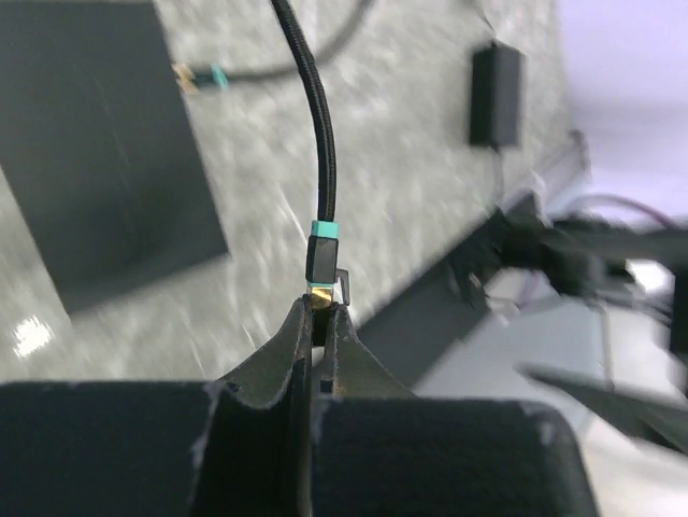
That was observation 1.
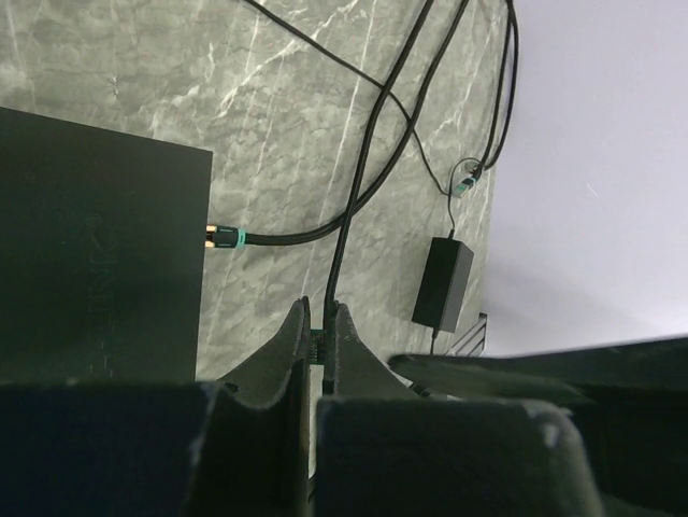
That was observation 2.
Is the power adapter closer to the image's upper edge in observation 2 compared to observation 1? No.
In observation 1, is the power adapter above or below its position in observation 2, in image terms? Above.
